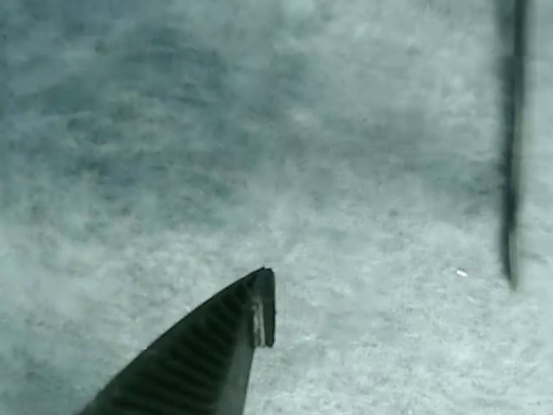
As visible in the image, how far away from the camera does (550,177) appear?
0.125 m

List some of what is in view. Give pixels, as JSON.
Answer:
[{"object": "black cord", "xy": [512, 129]}]

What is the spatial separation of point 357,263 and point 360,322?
0.020 m

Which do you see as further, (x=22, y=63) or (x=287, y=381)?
(x=287, y=381)

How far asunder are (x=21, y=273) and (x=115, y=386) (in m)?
0.072

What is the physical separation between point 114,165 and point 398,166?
2.89 inches

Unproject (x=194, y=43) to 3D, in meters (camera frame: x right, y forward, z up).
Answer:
(-0.019, 0.116, 0.039)

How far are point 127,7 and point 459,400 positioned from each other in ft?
0.483

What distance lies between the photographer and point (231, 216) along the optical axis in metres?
0.133

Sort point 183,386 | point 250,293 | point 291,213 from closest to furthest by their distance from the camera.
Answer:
1. point 183,386
2. point 250,293
3. point 291,213

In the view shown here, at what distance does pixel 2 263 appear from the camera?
0.141 m

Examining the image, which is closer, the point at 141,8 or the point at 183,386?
the point at 183,386

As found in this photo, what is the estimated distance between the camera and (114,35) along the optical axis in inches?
4.57

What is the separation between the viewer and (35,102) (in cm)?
12.3

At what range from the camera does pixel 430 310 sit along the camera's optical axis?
14.2cm

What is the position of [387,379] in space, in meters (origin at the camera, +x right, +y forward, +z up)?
(0.035, 0.152, -0.054)

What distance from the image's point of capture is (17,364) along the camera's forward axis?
15.4 cm

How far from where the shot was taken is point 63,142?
0.127m
